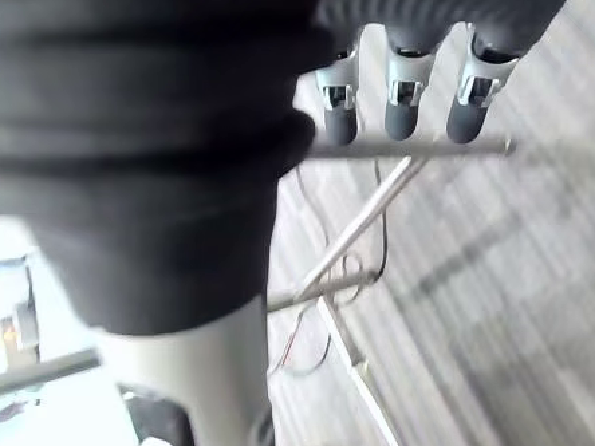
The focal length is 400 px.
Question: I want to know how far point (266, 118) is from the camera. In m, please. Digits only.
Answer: 0.062

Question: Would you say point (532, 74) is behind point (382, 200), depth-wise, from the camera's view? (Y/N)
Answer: N

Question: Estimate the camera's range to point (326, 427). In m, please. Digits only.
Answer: 1.051

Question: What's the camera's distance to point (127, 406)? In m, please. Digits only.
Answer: 0.075

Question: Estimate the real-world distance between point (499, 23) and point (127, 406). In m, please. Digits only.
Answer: 0.109

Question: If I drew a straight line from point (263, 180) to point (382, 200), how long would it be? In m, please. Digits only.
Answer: 0.648

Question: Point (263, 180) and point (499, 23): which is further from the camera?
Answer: point (499, 23)

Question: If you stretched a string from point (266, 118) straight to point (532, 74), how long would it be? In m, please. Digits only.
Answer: 0.617

